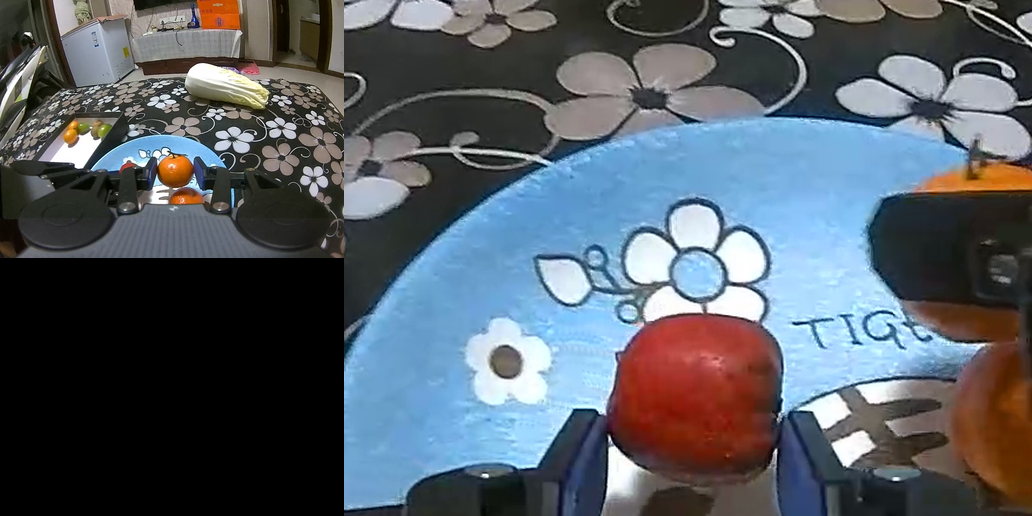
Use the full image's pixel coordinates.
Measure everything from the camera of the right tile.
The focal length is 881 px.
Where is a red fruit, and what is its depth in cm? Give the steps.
Location: (693, 392)
Opposite edges: (680, 482), (709, 313)
Size in pixels = √((709 − 680)² + (482 − 313)²) = 171 px
True size ≈ 3.0 cm
Distance = focal length × true size / size in pixels = 881 × 3.0 / 171 = 15.5 cm
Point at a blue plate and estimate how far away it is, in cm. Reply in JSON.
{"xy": [438, 361], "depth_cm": 19.1}
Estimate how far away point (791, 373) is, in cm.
21.4
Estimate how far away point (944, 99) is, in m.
0.32
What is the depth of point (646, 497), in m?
0.19
